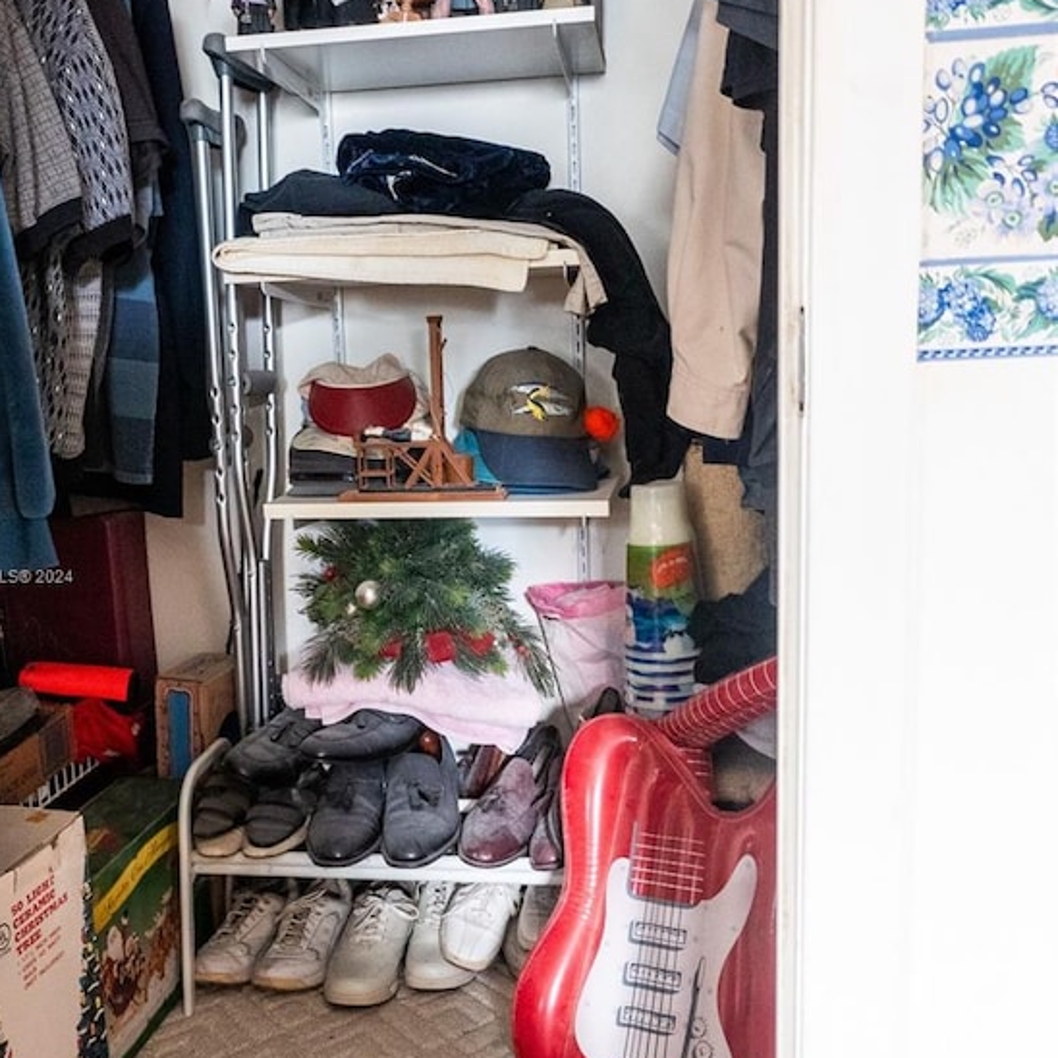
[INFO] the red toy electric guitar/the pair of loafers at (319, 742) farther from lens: pair of loafers
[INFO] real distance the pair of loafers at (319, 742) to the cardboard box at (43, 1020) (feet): 2
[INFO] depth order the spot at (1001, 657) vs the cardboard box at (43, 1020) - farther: cardboard box at (43, 1020)
